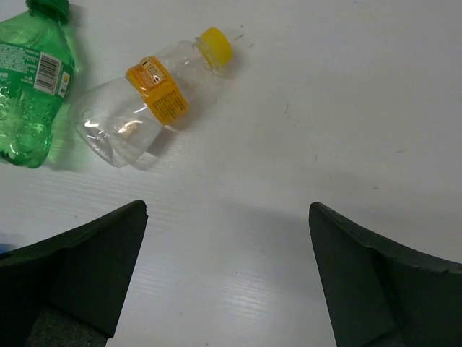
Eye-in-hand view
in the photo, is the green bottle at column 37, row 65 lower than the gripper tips No.
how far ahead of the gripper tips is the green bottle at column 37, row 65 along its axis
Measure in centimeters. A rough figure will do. About 13 centimeters.
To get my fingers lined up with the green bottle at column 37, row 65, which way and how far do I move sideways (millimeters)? 158 millimeters to the left.
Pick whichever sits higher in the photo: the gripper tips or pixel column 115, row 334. The gripper tips.
